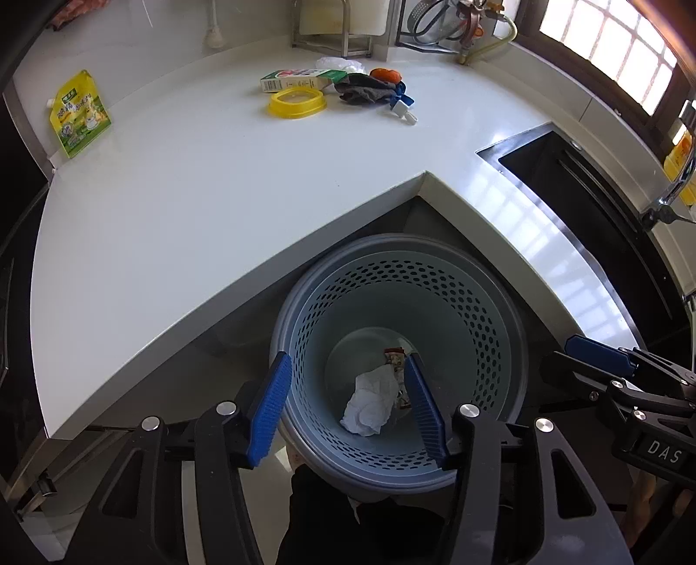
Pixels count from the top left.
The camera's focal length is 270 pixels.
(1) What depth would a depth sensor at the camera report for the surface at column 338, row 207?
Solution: 213 millimetres.
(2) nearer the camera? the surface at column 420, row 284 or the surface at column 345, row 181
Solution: The surface at column 345, row 181.
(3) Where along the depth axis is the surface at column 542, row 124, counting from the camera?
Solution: 382 millimetres.
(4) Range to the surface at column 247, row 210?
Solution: 207 millimetres.
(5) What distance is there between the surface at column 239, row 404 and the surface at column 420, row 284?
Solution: 302 millimetres.
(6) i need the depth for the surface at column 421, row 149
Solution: 261 millimetres.
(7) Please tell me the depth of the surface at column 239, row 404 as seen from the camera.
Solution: 81 millimetres.
